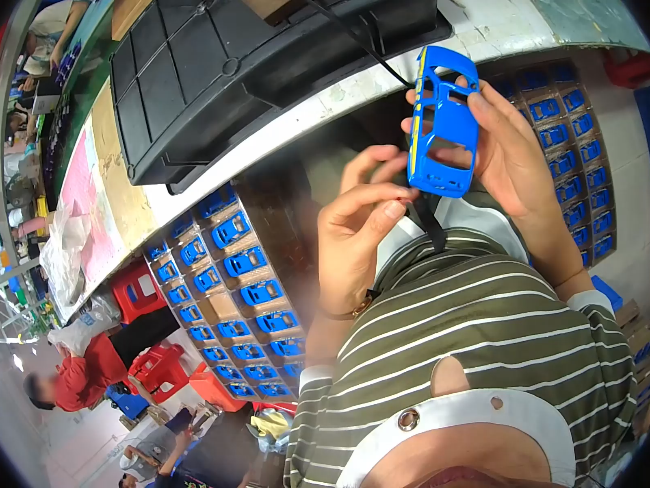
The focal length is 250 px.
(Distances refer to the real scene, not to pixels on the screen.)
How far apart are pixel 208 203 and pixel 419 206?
44.3cm

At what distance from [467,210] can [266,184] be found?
42.8 centimetres

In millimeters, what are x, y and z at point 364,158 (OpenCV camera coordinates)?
(35, -74, 208)

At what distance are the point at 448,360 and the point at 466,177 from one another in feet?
0.452

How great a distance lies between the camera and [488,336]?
0.508ft

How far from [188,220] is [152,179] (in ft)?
0.919

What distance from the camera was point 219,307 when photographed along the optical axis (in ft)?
2.185

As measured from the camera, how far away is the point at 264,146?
0.932ft

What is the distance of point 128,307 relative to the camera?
3.638 ft

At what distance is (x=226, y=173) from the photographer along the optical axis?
1.026ft

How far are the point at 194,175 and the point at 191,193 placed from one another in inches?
1.54

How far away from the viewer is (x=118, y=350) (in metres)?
0.984

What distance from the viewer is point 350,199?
7.59 inches

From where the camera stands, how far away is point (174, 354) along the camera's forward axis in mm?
1710

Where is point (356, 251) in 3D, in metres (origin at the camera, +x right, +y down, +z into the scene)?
(0.025, 0.006, 0.195)

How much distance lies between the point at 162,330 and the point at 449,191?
1.733 metres

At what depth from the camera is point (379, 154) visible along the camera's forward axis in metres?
0.200

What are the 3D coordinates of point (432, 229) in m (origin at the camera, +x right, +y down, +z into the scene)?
(0.160, -0.021, 0.348)
